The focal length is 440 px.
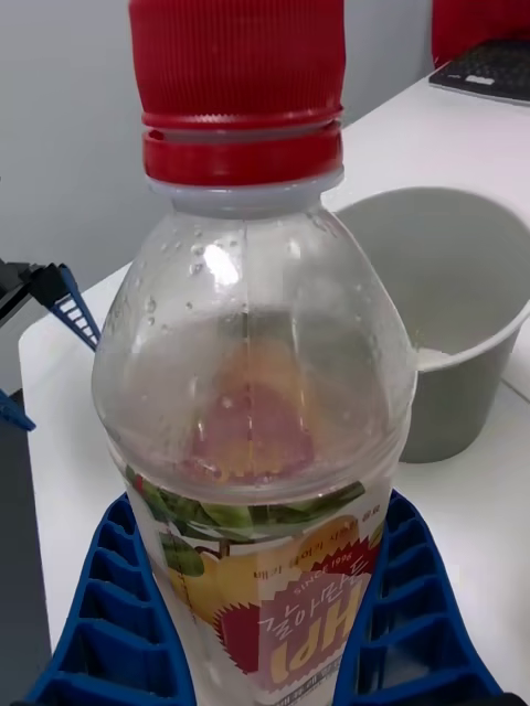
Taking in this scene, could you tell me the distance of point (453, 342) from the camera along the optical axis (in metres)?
0.530

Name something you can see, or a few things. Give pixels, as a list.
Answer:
- red cap (234,93)
- fruit-printed label (266,601)

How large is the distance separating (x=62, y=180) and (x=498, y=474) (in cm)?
141.5

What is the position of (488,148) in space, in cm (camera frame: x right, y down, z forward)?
(39.5, -36.1, 74.3)

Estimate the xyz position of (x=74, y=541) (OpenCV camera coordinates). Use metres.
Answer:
(-0.240, 0.239, 0.555)

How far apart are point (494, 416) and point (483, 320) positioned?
0.366ft

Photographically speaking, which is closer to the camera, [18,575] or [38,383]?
[38,383]

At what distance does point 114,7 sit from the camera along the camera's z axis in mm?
1112

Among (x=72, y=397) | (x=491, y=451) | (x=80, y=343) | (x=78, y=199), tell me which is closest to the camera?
(x=491, y=451)

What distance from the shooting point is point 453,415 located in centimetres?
36.7

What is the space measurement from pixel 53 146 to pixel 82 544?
1192 millimetres

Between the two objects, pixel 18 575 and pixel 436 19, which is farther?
pixel 18 575

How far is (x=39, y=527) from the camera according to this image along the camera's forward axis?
22.92 inches

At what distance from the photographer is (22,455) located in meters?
1.748

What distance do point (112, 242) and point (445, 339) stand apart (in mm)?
1306

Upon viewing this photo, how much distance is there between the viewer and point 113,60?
118.8 centimetres

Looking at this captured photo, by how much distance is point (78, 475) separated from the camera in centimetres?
61.7

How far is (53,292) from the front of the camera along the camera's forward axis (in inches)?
15.97
